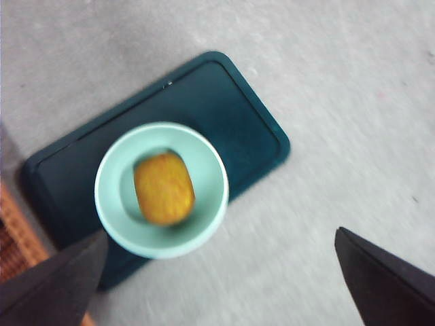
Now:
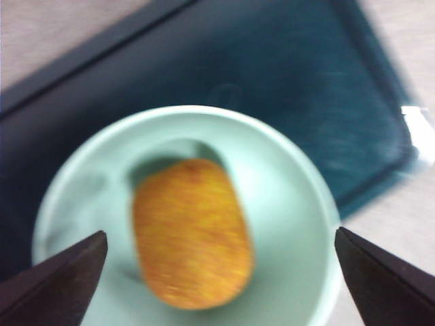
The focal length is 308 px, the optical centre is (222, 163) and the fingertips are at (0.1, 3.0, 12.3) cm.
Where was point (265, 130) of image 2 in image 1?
[197, 135]
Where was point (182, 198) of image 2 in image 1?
[158, 167]
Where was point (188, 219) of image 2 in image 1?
[161, 176]
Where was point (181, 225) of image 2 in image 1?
[157, 178]
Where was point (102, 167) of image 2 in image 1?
[120, 160]
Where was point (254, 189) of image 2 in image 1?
[195, 170]
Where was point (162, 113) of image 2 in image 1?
[149, 127]
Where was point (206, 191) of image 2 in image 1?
[170, 164]
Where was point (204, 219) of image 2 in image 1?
[168, 175]
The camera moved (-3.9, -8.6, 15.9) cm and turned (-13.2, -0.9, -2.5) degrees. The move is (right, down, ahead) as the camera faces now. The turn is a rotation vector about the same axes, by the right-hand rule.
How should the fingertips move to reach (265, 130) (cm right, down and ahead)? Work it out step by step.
In image 1: (197, 135)
Lens distortion: small
Corrected for the turn = (197, 135) rotated by (13.2, 0.9, 2.5) degrees = (204, 60)
Parallax in y = 60 - 130 = -70 px
Pixels from centre = 60 - 163 = -103 px
Depth = (focal length * move down - pixels from centre * move ahead) / parallax = (308 * (-8.6) - (-103) * 15.9) / (-70) = (-2648.8 - (-1637.7)) / (-70) = -1011.1 / (-70) = 14.4 cm
Right of the camera = (x - centre x) * depth / focal length = (265 - 222) * 14.4 / 308 = 2.0 cm
Down from the camera = (y - centre y) * depth / focal length = (130 - 163) * 14.4 / 308 = -1.5 cm
From the fingertips = (right, down, depth) - fingertips = (2.0, -1.5, 14.4) - (0.1, 3.0, 12.3) = (1.9, -4.5, 2.1) cm
Between the fingers? no
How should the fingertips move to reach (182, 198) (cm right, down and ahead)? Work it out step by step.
In image 1: (158, 167)
Lens distortion: small
Corrected for the turn = (158, 167) rotated by (13.2, 0.9, 2.5) degrees = (163, 92)
Parallax in y = 92 - 198 = -106 px
Pixels from centre = 92 - 163 = -71 px
Depth = (focal length * move down - pixels from centre * move ahead) / parallax = (308 * (-8.6) - (-71) * 15.9) / (-106) = (-2648.8 - (-1128.9)) / (-106) = -1519.9 / (-106) = 14.3 cm
Right of the camera = (x - centre x) * depth / focal length = (182 - 222) * 14.3 / 308 = -1.9 cm
Down from the camera = (y - centre y) * depth / focal length = (198 - 163) * 14.3 / 308 = 1.6 cm
From the fingertips = (right, down, depth) - fingertips = (-1.9, 1.6, 14.3) - (0.1, 3.0, 12.3) = (-2.0, -1.4, 2.0) cm
Between the fingers? no
